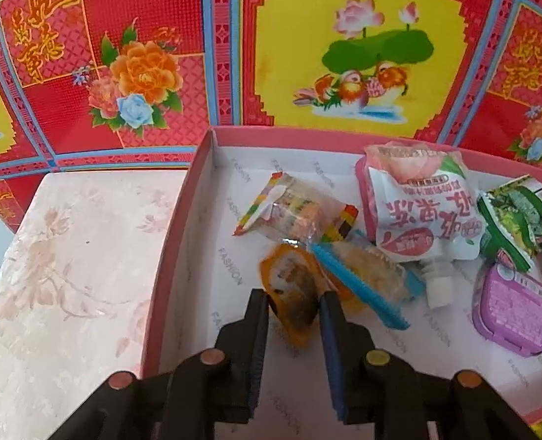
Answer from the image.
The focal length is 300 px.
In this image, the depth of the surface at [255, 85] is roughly 0.153 m.
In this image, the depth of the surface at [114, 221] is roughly 0.168 m.
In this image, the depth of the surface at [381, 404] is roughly 0.061 m.
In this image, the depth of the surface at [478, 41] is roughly 0.115 m.
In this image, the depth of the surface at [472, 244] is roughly 0.143 m.
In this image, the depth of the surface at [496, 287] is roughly 0.126 m.
